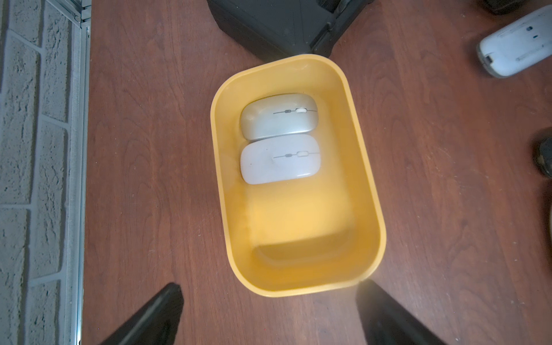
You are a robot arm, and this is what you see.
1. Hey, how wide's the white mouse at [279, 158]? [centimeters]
6 cm.
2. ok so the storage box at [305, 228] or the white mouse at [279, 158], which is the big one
The storage box.
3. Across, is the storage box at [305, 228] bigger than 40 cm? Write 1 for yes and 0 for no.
0
